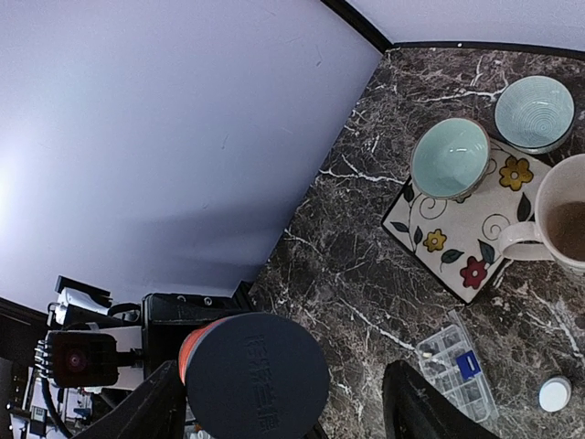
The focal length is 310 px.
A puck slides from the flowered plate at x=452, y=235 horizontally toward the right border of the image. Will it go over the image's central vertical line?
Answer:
No
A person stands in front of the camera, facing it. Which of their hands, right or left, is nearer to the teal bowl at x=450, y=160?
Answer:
Left
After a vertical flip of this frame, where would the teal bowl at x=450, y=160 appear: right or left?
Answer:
Right
